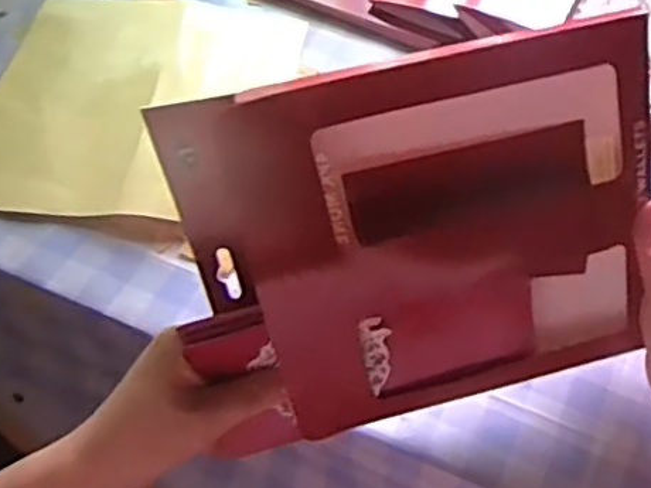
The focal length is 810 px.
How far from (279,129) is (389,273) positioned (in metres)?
0.094

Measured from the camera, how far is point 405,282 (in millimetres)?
415

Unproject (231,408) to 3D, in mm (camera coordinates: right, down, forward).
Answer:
(-45, 81, 415)

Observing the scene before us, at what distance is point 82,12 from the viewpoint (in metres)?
0.657

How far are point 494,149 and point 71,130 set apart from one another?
0.316 meters

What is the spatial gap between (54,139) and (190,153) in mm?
225

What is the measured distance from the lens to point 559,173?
40.2cm

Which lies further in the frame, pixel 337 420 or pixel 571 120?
pixel 337 420

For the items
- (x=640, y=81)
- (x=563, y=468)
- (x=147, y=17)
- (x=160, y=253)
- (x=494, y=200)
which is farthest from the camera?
(x=147, y=17)

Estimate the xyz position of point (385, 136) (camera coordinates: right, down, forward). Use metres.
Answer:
(0.030, -0.053, 0.397)

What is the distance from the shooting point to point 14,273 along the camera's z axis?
540 mm

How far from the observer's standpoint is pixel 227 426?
0.416 m

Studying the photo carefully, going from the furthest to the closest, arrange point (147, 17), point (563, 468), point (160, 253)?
1. point (147, 17)
2. point (160, 253)
3. point (563, 468)

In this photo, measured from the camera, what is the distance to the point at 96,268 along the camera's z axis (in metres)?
0.533

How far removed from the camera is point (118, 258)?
534 millimetres

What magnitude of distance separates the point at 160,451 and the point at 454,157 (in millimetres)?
203

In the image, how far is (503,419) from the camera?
1.524 feet

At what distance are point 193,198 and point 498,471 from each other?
22.1cm

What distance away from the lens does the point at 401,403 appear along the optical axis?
443 millimetres

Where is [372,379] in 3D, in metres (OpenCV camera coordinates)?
(0.026, 0.071, 0.430)

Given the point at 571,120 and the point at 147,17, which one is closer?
the point at 571,120

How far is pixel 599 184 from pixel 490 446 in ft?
0.527
